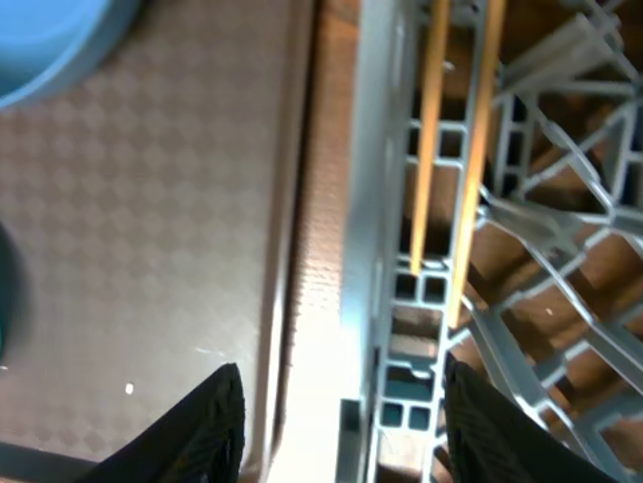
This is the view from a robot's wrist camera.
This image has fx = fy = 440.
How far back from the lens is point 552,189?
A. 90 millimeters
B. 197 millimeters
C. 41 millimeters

B.

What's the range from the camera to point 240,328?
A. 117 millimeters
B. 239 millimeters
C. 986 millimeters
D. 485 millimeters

B.

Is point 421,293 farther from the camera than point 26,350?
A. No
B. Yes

A.

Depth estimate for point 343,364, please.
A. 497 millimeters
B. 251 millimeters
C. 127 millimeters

C.

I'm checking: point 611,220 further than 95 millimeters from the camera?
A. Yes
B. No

A.

